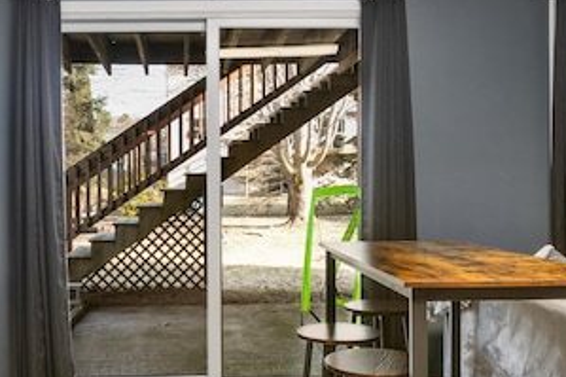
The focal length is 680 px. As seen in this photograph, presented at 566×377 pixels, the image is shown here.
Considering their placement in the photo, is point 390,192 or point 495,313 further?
point 390,192

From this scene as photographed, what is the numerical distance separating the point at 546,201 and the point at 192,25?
221 centimetres

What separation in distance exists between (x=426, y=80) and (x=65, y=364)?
2.51 m

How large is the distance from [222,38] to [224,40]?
25cm

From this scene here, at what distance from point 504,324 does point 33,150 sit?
238 centimetres

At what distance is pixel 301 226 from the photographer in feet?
17.0

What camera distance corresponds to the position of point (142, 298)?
233 inches

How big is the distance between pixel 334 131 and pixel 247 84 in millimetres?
779

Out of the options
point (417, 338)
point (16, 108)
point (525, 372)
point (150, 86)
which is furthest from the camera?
point (150, 86)

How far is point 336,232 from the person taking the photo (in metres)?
4.79

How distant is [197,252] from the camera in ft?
19.7

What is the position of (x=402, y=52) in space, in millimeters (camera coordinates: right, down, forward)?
(632, -740, 3798)

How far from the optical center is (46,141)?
3.47m

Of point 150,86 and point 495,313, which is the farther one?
point 150,86

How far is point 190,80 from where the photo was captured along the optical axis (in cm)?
457

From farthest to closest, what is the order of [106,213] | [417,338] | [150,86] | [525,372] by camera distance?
[106,213] > [150,86] > [525,372] > [417,338]

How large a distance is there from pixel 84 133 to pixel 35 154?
1.00 m

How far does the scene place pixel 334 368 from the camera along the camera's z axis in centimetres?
215

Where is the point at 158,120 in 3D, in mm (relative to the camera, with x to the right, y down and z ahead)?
(-961, -522, 5129)

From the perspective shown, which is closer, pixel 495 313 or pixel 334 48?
pixel 495 313

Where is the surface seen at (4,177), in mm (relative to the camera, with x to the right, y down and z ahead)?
(-1518, -62, 3561)

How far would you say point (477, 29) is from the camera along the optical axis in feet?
13.0

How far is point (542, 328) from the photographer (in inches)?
98.7
